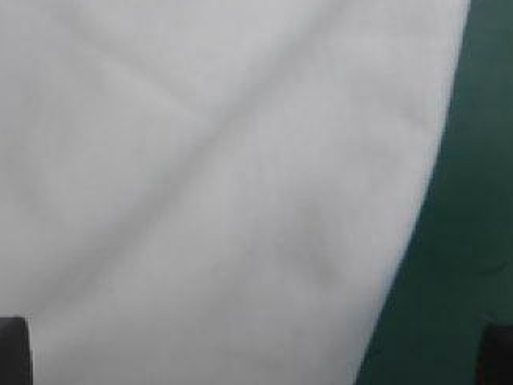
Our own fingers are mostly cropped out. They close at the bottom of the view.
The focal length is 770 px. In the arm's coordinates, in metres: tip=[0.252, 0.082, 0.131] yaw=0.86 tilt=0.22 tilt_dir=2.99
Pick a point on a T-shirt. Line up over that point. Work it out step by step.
T-shirt: at (90, 69)
Going straight down, the gripper lands at: (276, 282)
Gap right in the picture ≈ -0.040 m
Gap up in the picture ≈ 0.045 m
Picture right, in the arm's axes = (cos(yaw), sin(yaw)) = (cos(0.86), sin(0.86)) = (0.652, 0.758)
Picture up, in the arm's axes = (-sin(yaw), cos(yaw)) = (-0.758, 0.652)
Move = gap right · picture right + gap up · picture up = -0.040 · (0.652, 0.758) + 0.045 · (-0.758, 0.652) = (-0.060, -0.001) m
New position = tip + move = (0.252, 0.082) + (-0.060, -0.001) = (0.192, 0.081) m
Length of the move = √((-0.060)² + (-0.001)²) = 0.060 m
Already lined up (within 0.02 m)? 0.060 ≥ 0.02, so no
